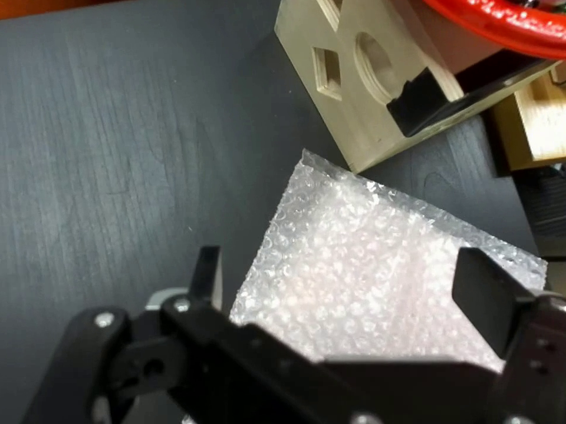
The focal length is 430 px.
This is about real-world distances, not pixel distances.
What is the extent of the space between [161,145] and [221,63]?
85 mm

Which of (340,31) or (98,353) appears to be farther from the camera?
(340,31)

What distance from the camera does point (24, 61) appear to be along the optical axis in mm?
322

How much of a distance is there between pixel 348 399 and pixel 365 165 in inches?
10.25

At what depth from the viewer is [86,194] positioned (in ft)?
1.021

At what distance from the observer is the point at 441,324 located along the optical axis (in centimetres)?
33.5

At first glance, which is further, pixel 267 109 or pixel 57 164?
pixel 267 109

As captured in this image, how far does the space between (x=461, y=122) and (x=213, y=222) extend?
0.735 feet

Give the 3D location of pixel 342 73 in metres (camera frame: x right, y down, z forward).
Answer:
(0.039, -0.093, 0.293)

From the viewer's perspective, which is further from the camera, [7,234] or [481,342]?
[481,342]

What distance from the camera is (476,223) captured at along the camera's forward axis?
363 mm

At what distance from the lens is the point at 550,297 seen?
125mm

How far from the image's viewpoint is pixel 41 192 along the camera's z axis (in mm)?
306

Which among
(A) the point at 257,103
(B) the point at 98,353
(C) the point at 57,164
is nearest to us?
(B) the point at 98,353

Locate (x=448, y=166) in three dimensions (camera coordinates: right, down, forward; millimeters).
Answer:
(136, -37, 368)

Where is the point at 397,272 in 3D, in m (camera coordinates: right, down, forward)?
(0.087, 0.046, 0.336)

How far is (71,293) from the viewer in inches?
11.67

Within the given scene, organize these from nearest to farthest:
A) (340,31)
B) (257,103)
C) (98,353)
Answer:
(98,353) → (340,31) → (257,103)

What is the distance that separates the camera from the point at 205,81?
345mm

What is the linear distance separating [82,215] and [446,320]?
0.283m

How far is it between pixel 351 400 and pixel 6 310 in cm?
29.5

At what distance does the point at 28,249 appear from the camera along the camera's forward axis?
0.974 feet

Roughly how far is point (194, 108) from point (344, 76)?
0.395ft
